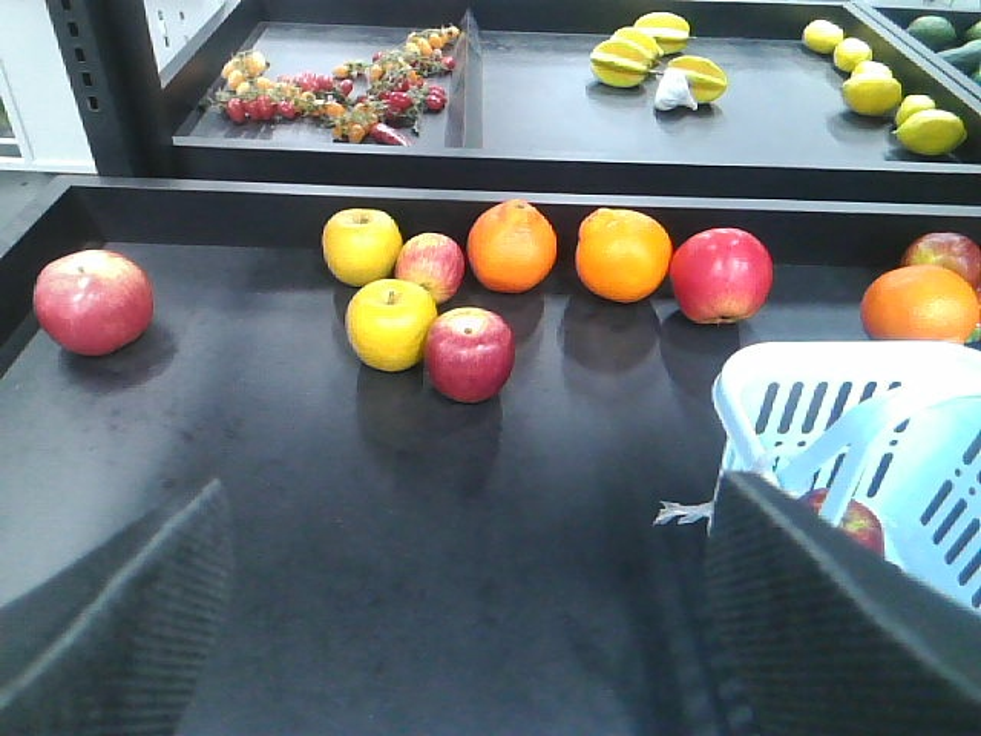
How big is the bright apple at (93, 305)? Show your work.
Physical size ~ 8.9 cm
Endpoints: (93, 250), (93, 354)
Size in pixels = 354 - 250 = 104 px
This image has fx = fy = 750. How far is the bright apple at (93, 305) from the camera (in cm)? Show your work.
Distance = focal length * physical size / size in pixels = 750 * 8.9 / 104 = 64.2 cm
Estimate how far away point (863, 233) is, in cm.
81.4
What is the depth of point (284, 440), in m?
0.600
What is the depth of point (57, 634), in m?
0.077
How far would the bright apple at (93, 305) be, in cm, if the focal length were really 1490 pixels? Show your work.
Distance = focal length * physical size / size in pixels = 1490 * 8.9 / 104 = 127.5 cm
